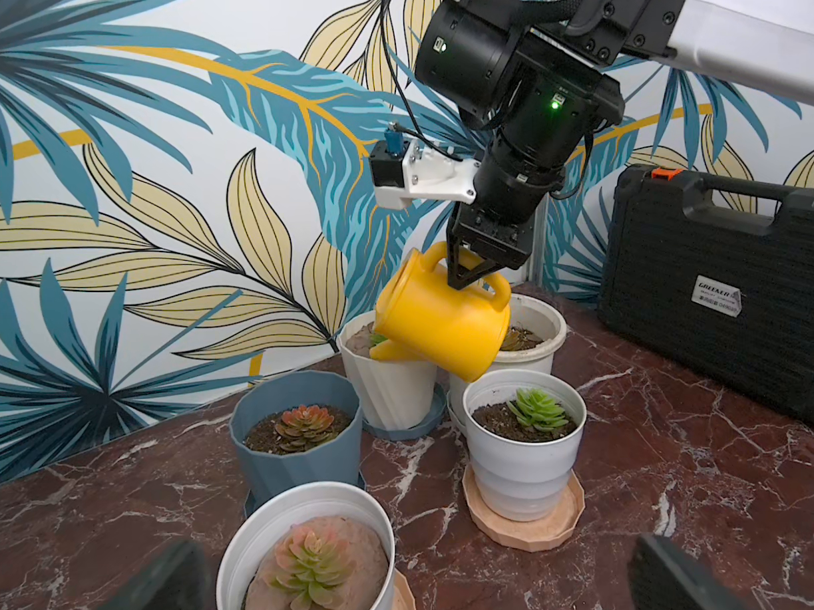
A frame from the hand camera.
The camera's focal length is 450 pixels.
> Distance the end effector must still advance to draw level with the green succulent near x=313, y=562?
0.15 m
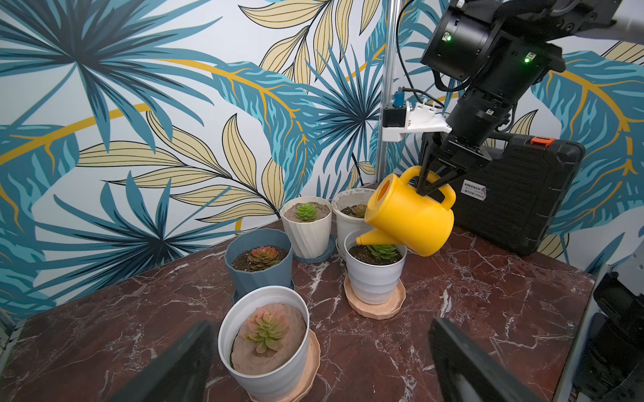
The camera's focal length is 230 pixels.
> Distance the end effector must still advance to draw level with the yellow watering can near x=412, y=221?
0.25 m
